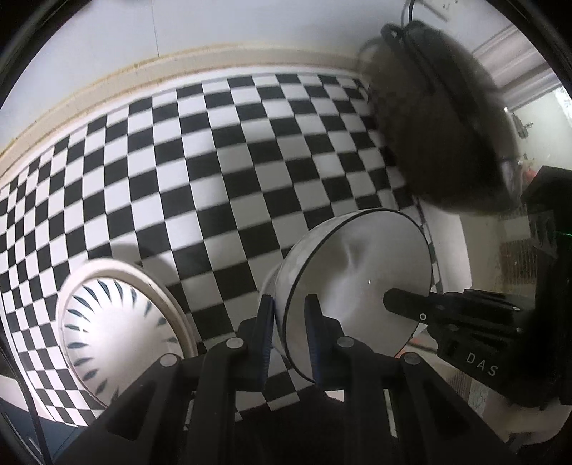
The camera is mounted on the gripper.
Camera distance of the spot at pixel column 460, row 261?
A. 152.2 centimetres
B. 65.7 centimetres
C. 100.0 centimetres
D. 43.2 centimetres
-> D. 43.2 centimetres
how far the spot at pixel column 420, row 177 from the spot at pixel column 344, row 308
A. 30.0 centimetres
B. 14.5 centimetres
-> A. 30.0 centimetres
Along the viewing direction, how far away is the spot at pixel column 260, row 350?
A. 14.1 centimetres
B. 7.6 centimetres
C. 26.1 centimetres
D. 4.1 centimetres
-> B. 7.6 centimetres
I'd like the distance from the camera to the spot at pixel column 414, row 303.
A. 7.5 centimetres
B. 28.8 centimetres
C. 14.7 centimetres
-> C. 14.7 centimetres
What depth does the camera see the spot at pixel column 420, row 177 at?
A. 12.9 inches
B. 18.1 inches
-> A. 12.9 inches
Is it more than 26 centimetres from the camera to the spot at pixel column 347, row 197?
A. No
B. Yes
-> B. Yes
